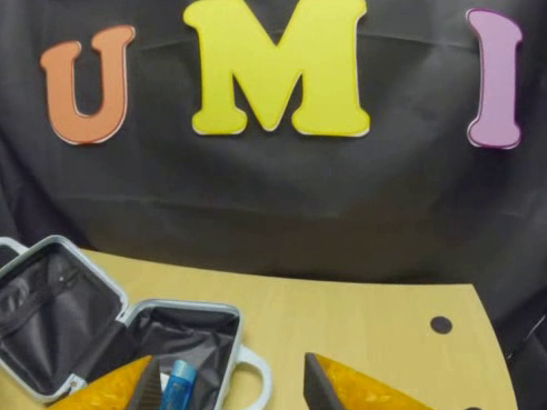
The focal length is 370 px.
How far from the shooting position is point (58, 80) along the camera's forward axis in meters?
0.77

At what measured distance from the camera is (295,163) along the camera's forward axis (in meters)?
0.71

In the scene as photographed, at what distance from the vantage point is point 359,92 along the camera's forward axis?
0.63 meters

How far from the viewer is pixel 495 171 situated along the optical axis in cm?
62.8

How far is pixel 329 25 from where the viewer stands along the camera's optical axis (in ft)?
1.92

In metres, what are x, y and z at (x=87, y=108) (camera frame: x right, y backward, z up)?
(-0.480, -0.789, 0.291)

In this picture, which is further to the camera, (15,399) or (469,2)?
(469,2)

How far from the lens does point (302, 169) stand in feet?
2.33

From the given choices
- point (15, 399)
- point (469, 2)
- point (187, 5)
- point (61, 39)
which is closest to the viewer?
point (15, 399)

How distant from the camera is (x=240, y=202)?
77.6 cm

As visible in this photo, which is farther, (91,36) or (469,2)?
(91,36)

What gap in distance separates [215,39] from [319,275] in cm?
64.4

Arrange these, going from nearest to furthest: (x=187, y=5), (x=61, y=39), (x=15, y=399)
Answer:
(x=15, y=399) < (x=187, y=5) < (x=61, y=39)

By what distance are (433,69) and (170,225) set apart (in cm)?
72.3

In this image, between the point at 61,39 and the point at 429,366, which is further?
the point at 61,39

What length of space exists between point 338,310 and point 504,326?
0.54m

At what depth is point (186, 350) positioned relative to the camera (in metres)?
0.58

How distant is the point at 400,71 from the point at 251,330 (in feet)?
2.10

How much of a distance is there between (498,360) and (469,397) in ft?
0.39

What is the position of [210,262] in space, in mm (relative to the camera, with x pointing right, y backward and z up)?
(-158, -870, -168)

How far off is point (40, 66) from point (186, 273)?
2.627ft

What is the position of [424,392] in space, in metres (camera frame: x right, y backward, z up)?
(0.265, -0.473, -0.355)

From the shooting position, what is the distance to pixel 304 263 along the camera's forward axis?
80.8cm
